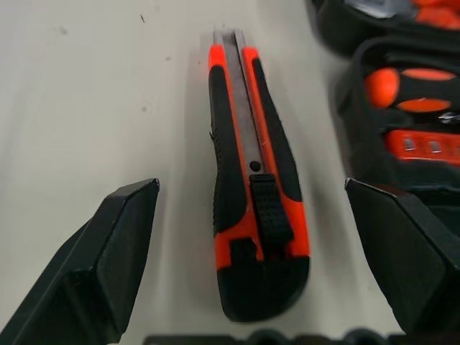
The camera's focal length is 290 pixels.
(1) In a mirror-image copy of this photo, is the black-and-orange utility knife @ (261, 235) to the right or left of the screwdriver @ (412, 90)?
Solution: right
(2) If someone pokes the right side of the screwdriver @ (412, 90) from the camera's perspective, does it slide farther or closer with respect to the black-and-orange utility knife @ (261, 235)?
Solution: closer
